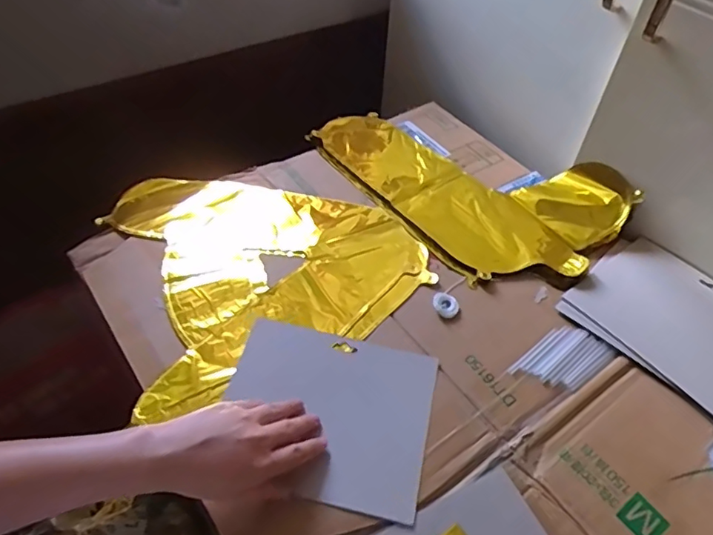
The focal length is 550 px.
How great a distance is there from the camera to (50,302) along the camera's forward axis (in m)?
1.144

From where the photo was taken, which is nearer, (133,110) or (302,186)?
(302,186)

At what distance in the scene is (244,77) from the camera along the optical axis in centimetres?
105.8

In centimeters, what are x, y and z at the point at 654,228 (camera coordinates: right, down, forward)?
(36.8, -4.8, 68.2)

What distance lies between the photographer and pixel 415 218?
0.706 meters

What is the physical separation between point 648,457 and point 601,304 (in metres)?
0.181

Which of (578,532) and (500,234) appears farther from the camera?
(500,234)

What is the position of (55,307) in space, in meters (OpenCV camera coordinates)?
(-0.630, 0.085, 1.155)

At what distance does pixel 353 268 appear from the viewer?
654 millimetres

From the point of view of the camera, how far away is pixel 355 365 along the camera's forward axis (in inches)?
22.41

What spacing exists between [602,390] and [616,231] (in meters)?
0.221

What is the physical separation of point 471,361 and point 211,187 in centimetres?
41.2

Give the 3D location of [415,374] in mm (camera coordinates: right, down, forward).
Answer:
(60, 108, 558)

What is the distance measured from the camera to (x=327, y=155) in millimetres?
783

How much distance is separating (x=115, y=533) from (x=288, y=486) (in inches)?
25.19

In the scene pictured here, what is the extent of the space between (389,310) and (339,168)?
0.825ft

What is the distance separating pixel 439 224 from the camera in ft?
2.286

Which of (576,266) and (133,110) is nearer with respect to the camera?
(576,266)

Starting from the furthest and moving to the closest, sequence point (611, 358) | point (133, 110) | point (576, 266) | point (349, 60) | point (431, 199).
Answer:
point (349, 60), point (133, 110), point (431, 199), point (576, 266), point (611, 358)

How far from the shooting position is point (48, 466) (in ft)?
1.276

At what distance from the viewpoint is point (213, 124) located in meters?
1.106

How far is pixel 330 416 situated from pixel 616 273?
1.229 ft

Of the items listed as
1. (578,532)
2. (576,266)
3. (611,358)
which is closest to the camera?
(578,532)
